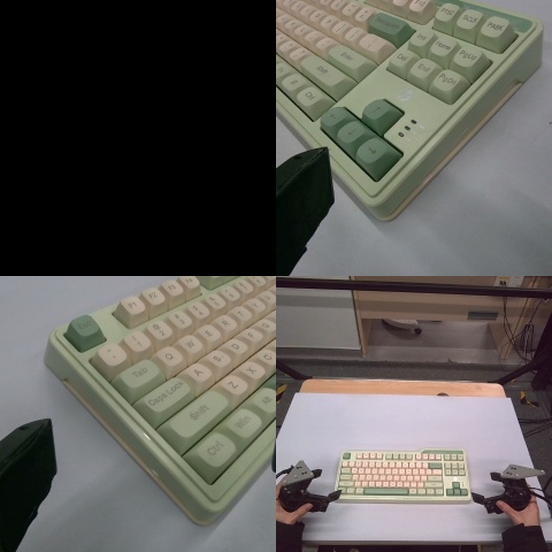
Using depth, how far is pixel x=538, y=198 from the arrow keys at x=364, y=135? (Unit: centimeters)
Best guess: 9.5 cm.
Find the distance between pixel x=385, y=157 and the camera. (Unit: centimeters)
Its depth is about 12.5 cm.
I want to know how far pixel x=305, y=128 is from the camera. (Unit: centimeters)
Its depth is about 15.7 cm.
